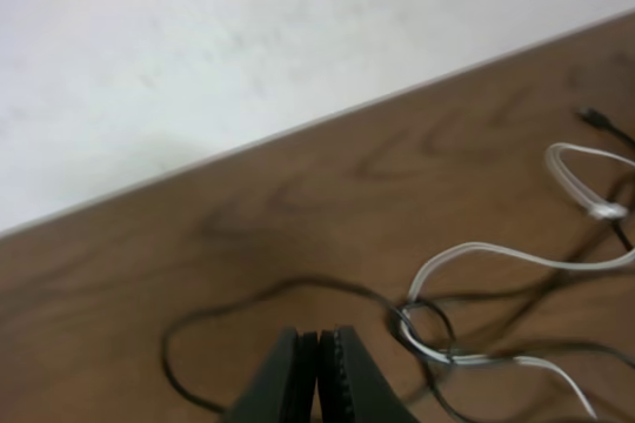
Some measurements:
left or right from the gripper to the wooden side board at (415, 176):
right
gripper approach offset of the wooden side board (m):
0.362
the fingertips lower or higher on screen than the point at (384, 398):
higher
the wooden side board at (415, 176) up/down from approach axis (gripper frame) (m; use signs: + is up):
-0.093
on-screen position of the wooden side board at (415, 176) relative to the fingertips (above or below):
above
